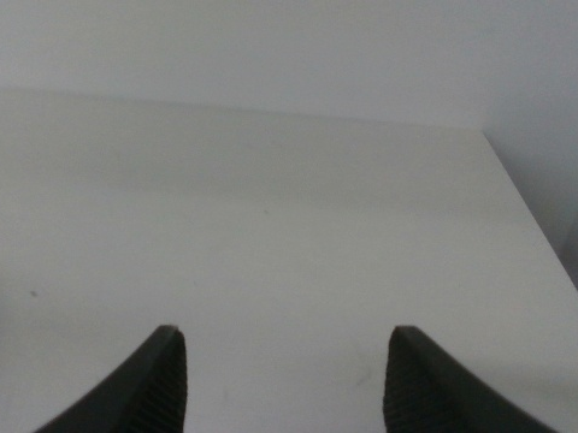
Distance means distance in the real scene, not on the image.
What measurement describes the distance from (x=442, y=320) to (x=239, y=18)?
391 millimetres

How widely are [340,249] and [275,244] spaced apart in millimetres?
50

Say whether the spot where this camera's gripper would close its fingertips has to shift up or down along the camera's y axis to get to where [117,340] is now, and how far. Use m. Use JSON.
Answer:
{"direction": "down", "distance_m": 0.043}

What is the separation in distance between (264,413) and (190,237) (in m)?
0.16

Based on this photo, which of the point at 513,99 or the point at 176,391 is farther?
the point at 513,99

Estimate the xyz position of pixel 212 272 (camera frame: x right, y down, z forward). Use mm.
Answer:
(-54, 40, 383)

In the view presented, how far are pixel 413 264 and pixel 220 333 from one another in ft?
0.53

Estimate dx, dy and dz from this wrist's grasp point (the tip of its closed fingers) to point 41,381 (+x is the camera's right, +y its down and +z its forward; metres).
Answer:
(-0.136, 0.059, 0.174)

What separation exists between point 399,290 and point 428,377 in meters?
0.30

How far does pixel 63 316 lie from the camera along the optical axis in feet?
1.09

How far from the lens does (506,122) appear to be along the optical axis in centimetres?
64.1

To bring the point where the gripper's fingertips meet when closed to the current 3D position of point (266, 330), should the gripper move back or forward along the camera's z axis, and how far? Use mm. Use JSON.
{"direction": "forward", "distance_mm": 223}

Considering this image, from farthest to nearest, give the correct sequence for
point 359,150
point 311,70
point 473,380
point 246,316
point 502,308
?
point 311,70
point 359,150
point 502,308
point 246,316
point 473,380

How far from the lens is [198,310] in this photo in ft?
1.15

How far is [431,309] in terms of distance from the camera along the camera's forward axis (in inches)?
14.68

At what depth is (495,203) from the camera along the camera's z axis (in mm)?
500

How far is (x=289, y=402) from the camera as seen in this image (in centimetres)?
29.7

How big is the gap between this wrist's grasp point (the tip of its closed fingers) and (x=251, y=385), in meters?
0.20

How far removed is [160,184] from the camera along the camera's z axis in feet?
1.55

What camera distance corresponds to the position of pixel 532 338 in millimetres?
359

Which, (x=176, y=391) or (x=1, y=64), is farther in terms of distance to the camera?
(x=1, y=64)

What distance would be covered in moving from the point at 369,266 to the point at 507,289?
3.87 inches

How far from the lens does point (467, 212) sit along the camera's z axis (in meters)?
0.48

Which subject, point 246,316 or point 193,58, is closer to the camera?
point 246,316

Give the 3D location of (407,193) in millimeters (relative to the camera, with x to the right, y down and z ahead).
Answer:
(108, -21, 502)

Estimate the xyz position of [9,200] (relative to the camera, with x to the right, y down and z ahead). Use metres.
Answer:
(-0.225, -0.013, 0.429)

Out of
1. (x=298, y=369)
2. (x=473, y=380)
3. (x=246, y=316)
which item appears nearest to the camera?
(x=473, y=380)
